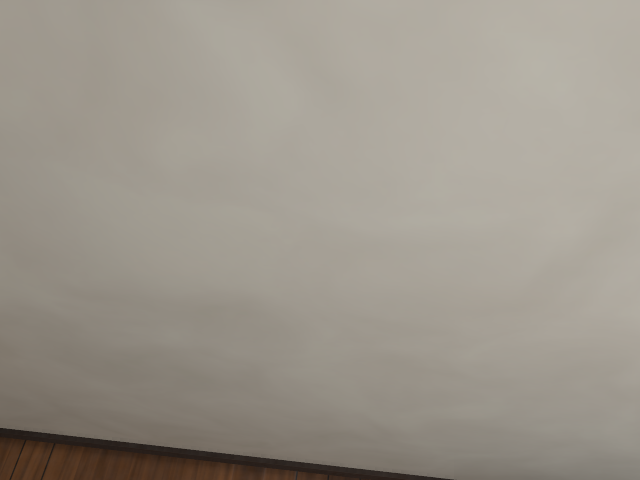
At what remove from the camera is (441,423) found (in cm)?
168.8

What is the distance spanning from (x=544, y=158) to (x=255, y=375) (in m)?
1.029

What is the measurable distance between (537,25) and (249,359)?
108.0cm

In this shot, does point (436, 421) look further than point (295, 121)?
Yes

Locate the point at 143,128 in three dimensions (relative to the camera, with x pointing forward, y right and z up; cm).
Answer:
(79.1, -24.4, 15.4)

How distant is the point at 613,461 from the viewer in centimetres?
180.2

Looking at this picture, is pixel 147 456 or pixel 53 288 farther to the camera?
pixel 147 456

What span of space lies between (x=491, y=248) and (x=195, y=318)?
0.680m

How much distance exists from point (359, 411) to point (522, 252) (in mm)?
922

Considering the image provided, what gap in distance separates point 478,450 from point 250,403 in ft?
2.518

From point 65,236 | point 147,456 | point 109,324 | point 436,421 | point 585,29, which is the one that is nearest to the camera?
point 585,29

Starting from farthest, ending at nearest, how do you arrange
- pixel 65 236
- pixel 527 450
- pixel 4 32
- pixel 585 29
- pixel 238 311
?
1. pixel 527 450
2. pixel 238 311
3. pixel 65 236
4. pixel 4 32
5. pixel 585 29

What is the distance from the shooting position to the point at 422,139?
74.7cm

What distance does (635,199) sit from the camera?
79.5 centimetres

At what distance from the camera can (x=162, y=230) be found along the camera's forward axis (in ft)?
3.276

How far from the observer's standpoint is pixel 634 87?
64.3 cm

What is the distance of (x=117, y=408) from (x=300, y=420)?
2.107ft

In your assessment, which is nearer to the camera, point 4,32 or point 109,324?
point 4,32

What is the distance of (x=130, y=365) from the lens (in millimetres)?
1583

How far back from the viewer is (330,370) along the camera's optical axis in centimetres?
144.5

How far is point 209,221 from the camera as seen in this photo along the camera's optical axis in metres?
0.959

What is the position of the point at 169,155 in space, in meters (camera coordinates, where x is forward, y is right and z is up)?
(0.831, -0.219, 0.123)

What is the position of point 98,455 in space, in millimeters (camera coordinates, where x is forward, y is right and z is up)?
(2394, -929, -904)
